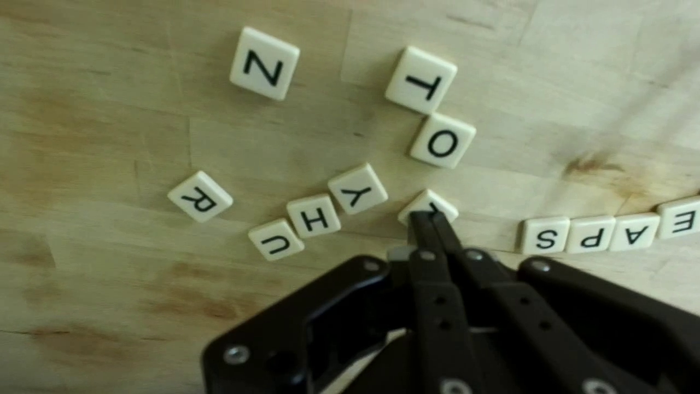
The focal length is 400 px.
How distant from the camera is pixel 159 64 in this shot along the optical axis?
134 millimetres

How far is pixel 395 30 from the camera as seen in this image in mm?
129

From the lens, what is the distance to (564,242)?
18.0 centimetres

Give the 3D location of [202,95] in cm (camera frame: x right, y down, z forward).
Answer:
(-5.3, -3.6, 14.1)

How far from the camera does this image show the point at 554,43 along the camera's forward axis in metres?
0.132

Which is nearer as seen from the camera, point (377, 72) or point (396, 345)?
point (396, 345)

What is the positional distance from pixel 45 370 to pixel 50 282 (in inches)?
3.34

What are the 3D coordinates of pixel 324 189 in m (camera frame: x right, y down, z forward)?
(-0.012, -0.004, 0.165)

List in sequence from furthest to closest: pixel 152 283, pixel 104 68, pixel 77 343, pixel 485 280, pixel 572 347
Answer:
pixel 77 343
pixel 152 283
pixel 104 68
pixel 485 280
pixel 572 347

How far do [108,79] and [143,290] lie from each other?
10.9 cm

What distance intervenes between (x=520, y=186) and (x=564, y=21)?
6.4 centimetres

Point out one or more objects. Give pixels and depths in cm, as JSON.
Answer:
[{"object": "half-hidden letter tile", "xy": [427, 200], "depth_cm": 16.5}, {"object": "word", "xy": [603, 235], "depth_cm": 17.7}]

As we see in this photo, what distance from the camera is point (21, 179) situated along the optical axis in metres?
0.160

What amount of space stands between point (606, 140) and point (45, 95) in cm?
20.5

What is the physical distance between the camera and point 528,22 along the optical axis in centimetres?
12.8

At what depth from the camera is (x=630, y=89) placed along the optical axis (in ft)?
0.466

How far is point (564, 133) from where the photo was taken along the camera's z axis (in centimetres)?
15.2

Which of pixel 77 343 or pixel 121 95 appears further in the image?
pixel 77 343
